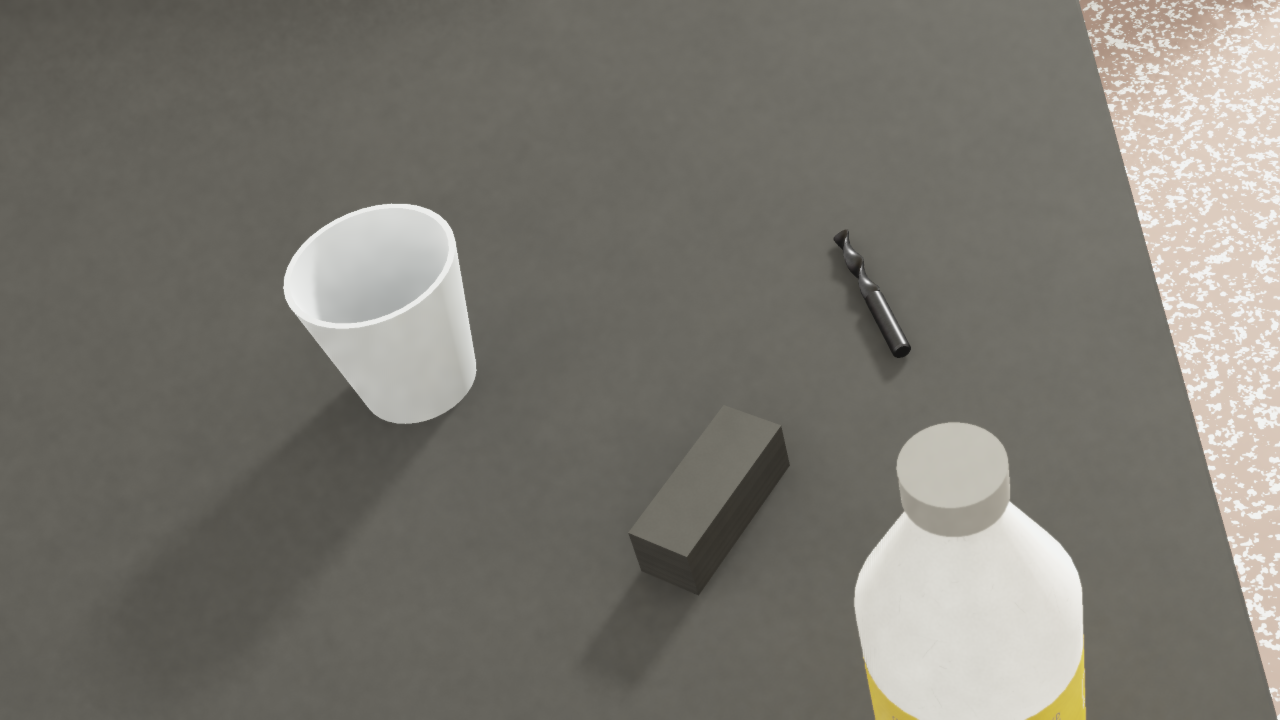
Measured point to point, the bottle seen at (968, 595) and pixel (338, 189) are 560 mm apart.
Looking at the bottle seen at (968, 595) and the cup seen at (378, 281), the camera sits closer to the bottle.
A string stretched from pixel (417, 641) to pixel (417, 277) would measure 189 mm.
The distance from the camera to the block seen at (710, 499) is 698 mm.
Depth comparison of pixel (488, 121) and pixel (417, 277): the farther is pixel (488, 121).
In camera coordinates, pixel (566, 646) has a depth of 696 mm.
The z-distance from the camera to pixel (417, 641) is 713 mm.
